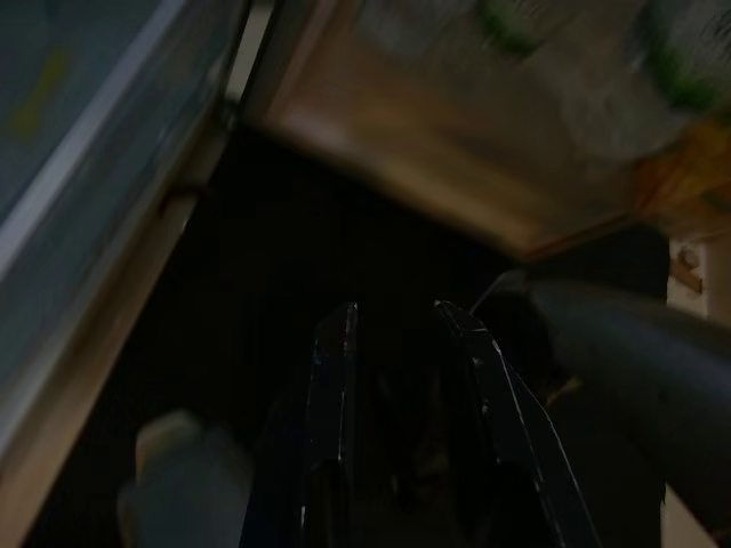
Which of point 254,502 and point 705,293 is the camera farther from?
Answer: Point 705,293.
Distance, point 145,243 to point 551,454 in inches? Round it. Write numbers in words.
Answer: Twenty-three inches.
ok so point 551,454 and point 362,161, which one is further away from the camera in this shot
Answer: Point 362,161.
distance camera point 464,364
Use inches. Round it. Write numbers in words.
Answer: Three inches.
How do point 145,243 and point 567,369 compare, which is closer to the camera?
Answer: Point 567,369.
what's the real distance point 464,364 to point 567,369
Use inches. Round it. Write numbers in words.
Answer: Ten inches.
